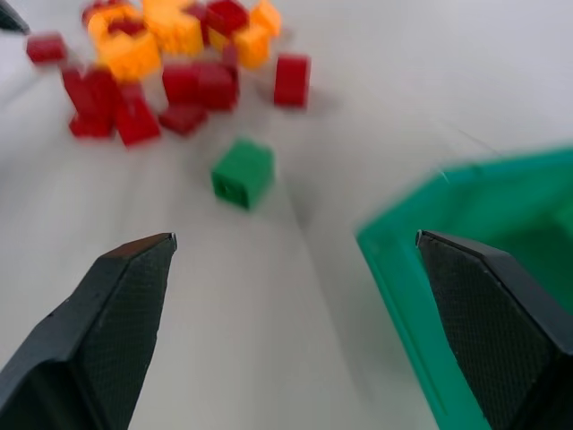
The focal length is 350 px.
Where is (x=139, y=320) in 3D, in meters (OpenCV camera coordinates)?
(-0.030, 0.022, 0.074)

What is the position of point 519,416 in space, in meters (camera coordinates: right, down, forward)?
(0.042, 0.036, 0.062)

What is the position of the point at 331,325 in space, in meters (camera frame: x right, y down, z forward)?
(0.028, 0.063, 0.200)

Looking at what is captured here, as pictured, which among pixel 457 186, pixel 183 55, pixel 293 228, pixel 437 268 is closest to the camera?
pixel 437 268

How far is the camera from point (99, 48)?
296 mm

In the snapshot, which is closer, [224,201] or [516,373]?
[516,373]

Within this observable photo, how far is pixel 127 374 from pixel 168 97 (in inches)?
10.35

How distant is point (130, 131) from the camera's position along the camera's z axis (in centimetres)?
27.0

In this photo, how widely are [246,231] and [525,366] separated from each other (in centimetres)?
18.8

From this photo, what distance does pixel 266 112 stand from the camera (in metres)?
0.300

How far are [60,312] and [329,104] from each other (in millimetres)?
282

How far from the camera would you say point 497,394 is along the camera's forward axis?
67mm

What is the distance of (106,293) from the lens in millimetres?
64

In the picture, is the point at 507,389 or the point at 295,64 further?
the point at 295,64

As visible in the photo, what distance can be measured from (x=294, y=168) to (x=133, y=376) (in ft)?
0.686

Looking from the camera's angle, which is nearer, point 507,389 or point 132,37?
point 507,389

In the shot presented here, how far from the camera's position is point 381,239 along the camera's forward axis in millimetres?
178

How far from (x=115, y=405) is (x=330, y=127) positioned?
0.860 ft

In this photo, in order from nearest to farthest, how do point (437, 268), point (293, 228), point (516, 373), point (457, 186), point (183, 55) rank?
point (516, 373), point (437, 268), point (457, 186), point (293, 228), point (183, 55)

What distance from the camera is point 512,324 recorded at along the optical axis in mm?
63

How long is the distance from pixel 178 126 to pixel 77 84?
0.248 feet

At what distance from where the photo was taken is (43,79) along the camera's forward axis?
327 mm

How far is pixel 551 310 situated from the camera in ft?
0.200
